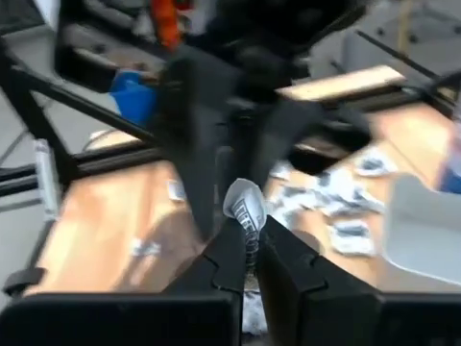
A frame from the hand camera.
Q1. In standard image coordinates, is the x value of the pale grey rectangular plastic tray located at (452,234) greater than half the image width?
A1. yes

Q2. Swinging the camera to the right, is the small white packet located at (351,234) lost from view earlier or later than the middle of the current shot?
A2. later

